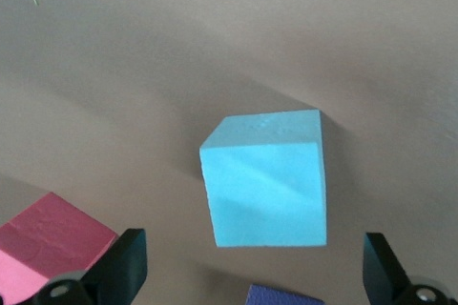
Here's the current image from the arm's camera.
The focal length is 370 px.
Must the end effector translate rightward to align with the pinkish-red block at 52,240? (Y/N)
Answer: N
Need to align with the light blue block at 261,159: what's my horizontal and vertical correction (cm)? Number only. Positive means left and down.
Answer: -0.2, -3.6
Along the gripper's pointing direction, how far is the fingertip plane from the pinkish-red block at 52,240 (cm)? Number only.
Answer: 7.8
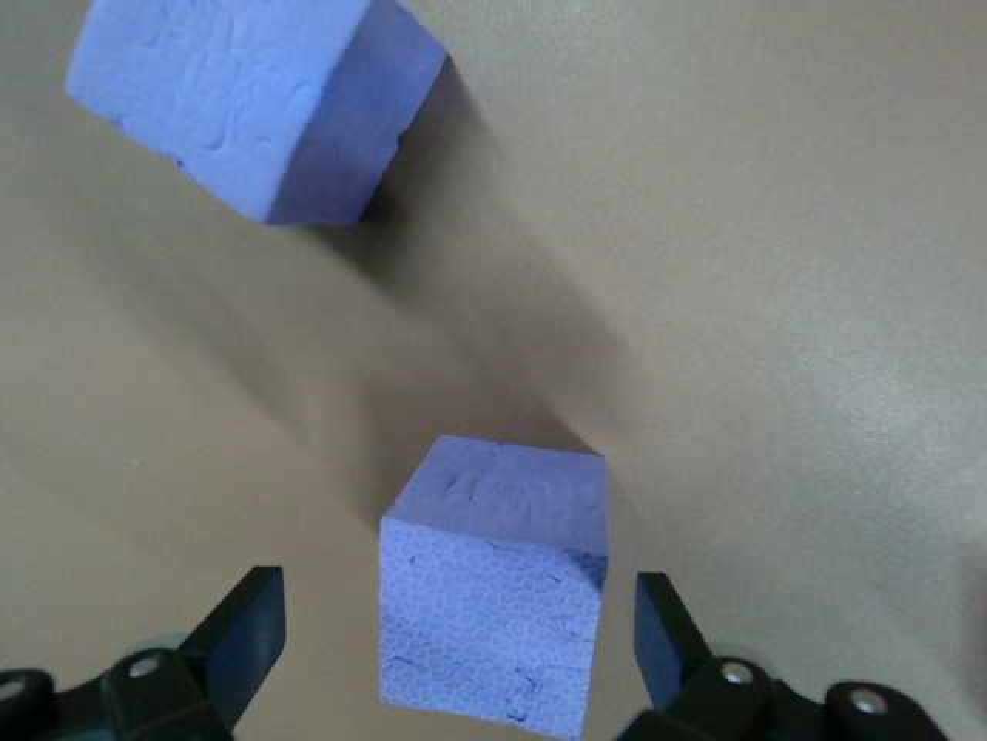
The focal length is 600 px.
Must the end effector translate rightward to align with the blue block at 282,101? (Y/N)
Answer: N
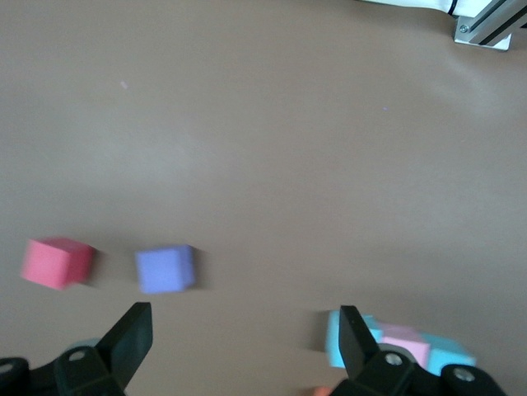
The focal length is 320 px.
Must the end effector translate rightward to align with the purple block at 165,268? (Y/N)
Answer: N
